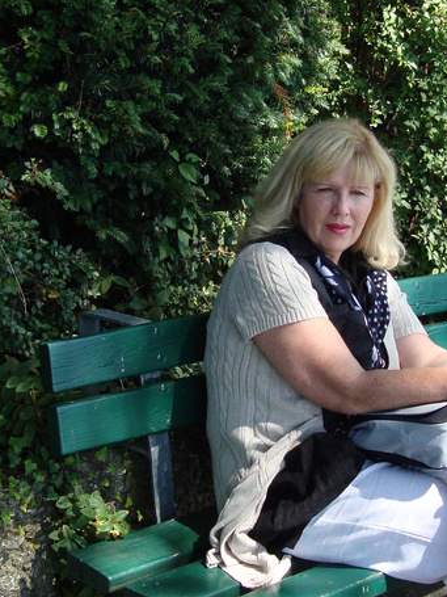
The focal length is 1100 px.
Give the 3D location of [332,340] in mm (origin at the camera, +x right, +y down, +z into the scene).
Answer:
(286, 111, 2881)

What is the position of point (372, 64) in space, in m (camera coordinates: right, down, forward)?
(0.67, -1.04, 4.93)

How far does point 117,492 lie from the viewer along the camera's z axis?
302 cm

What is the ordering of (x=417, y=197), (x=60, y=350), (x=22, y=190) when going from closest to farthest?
(x=60, y=350), (x=22, y=190), (x=417, y=197)

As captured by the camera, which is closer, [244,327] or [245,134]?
[244,327]

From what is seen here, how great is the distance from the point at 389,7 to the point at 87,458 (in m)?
2.73

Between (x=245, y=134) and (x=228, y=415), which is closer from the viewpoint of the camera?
(x=228, y=415)

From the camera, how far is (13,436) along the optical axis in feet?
9.55

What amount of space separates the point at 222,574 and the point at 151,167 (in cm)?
132

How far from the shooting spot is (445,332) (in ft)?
12.9

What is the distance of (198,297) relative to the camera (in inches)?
151

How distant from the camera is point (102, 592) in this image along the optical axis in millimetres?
2839

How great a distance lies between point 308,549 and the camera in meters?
2.80

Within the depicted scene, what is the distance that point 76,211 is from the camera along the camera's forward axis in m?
3.49

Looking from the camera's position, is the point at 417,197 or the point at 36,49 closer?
the point at 36,49

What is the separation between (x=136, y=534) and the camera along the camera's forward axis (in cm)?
292

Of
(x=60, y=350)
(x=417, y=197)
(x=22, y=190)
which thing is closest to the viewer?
(x=60, y=350)

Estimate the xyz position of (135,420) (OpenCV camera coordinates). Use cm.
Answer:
(-23, 33, 294)

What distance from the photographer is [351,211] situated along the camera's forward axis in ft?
10.3

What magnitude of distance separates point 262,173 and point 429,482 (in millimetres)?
1355

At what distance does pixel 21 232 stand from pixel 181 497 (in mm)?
915

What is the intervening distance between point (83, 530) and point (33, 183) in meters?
1.05

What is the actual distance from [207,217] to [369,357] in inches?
33.2
